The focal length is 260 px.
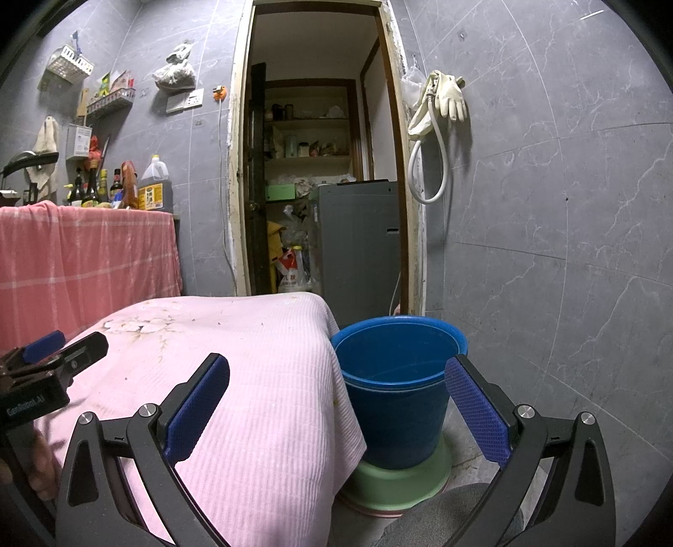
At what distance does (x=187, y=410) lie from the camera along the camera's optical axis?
0.07 meters

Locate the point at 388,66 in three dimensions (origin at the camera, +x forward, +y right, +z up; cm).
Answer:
(91.6, 26.5, 104.2)

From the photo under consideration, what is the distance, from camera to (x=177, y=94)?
726 millimetres

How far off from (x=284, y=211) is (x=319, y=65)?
1.43 meters

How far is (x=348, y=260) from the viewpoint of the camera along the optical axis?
1.36 m

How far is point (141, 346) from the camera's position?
0.26 meters

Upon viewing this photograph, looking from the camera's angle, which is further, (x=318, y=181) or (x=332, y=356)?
(x=318, y=181)

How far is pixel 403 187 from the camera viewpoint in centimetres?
104.0

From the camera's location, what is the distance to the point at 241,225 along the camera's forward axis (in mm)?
927

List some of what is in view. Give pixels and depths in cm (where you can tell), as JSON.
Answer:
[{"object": "green basin", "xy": [400, 484], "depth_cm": 41.7}, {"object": "blue bucket", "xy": [396, 378]}]

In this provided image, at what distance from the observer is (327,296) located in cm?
138.5

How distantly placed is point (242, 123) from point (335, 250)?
0.78 meters

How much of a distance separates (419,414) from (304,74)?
2.59m

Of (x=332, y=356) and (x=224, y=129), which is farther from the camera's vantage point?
(x=224, y=129)

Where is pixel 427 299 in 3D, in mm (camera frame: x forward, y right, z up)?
(1064, 401, -83)

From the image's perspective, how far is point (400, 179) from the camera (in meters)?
1.05

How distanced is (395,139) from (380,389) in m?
1.07

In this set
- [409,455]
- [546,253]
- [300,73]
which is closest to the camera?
[409,455]
